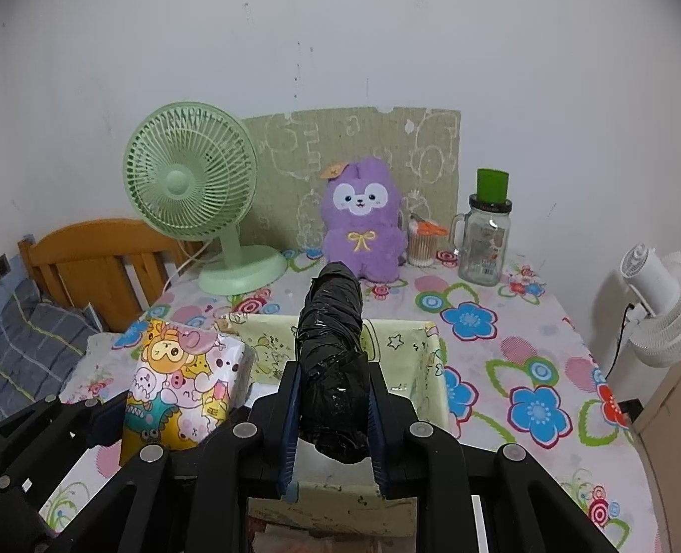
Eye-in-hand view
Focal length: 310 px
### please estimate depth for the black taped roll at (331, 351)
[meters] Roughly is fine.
Estimated at 0.11 meters.

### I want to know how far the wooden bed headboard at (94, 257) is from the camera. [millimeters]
Approximately 693 millimeters.

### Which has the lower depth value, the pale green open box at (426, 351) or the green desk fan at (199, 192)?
The pale green open box is closest.

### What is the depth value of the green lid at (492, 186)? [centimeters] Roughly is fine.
Around 41 centimeters.

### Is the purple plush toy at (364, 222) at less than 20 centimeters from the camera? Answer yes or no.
No

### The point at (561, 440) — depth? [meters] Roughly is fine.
Roughly 0.21 meters from the viewpoint.

